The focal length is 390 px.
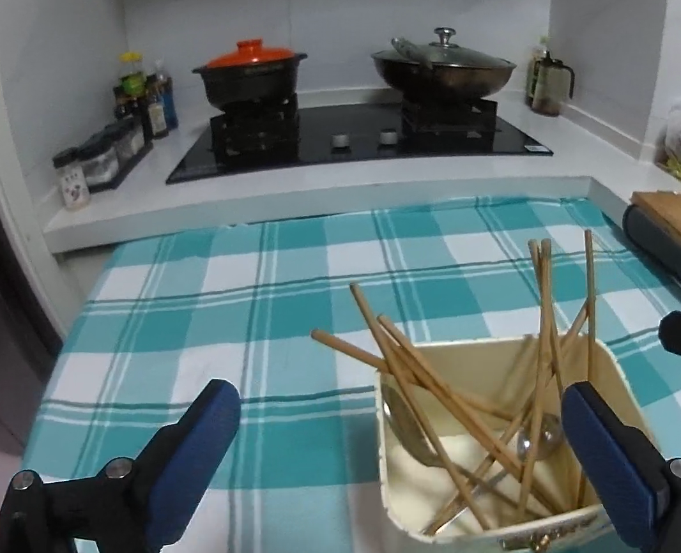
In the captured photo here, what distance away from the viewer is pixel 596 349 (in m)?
0.225

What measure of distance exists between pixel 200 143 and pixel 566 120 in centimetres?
96.1

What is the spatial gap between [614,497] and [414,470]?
0.244m

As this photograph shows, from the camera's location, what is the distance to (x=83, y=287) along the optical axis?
66.8 cm

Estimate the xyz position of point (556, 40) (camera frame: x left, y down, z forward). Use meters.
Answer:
(-0.618, -0.714, 0.892)

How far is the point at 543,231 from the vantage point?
1.829 ft

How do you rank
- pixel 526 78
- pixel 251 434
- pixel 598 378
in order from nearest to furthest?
pixel 598 378 < pixel 251 434 < pixel 526 78

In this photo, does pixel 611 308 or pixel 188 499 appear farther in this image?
pixel 611 308

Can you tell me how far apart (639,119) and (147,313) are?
1.022 m

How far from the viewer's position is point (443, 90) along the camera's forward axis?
2.321 feet

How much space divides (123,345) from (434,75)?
26.97 inches

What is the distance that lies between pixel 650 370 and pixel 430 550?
1.121 ft

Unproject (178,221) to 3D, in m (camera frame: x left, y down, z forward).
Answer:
(0.265, -0.087, 0.601)

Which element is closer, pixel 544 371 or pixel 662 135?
pixel 544 371

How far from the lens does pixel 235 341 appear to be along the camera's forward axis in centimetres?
42.6

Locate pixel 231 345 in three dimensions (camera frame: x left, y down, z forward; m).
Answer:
(0.122, 0.076, 0.421)

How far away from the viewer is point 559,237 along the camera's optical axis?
544mm

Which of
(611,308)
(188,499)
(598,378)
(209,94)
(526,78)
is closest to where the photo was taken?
(188,499)

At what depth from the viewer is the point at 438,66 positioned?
0.645 meters

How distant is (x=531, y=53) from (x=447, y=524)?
1.239 metres

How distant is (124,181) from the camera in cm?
70.6

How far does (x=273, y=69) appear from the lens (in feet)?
2.291

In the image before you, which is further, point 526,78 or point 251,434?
point 526,78
